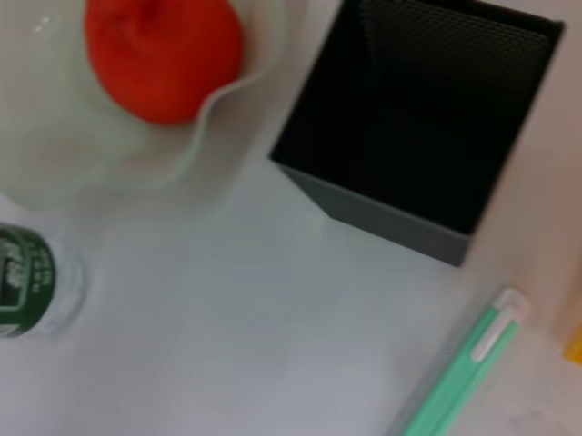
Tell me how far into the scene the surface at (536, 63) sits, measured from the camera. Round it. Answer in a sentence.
In this image, the depth of the surface at (536, 63) is roughly 7 in.
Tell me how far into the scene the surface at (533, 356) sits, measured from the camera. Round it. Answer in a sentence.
The camera depth at the surface at (533, 356) is 10 in.
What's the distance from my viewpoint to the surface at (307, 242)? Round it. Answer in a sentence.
From the viewpoint of this photo, the surface at (307, 242) is 11 in away.
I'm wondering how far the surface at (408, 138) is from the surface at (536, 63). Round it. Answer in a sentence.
The segment joining the surface at (536, 63) and the surface at (408, 138) has a length of 4 in.
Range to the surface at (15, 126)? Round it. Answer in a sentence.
The camera is separated from the surface at (15, 126) by 13 in.
